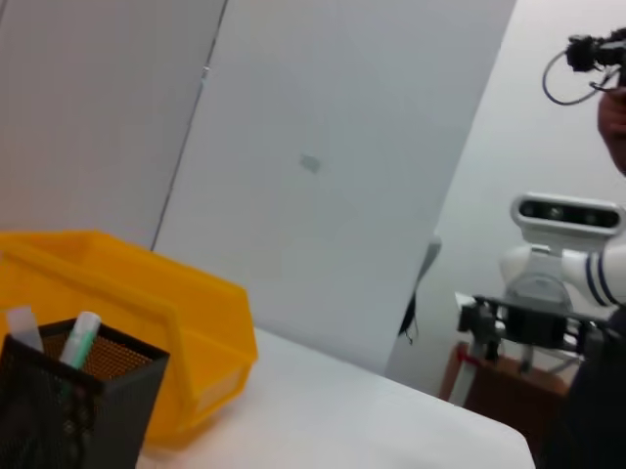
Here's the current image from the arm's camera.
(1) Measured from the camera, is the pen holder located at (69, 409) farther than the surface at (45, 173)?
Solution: no
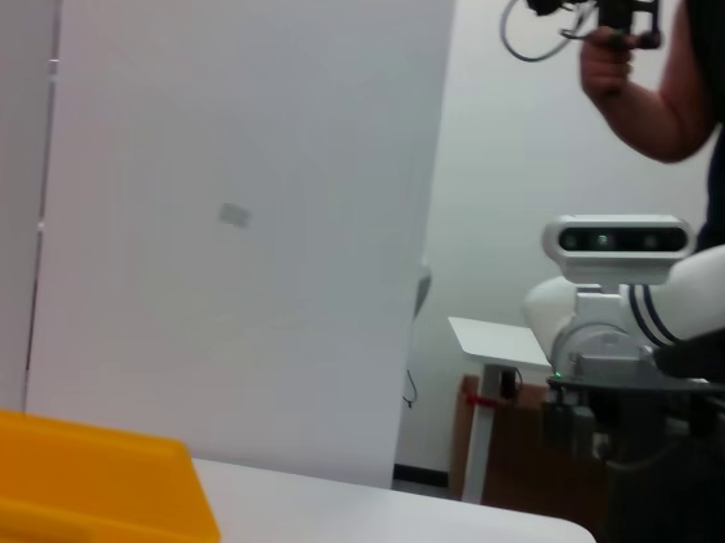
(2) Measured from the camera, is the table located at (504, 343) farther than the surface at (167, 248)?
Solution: yes
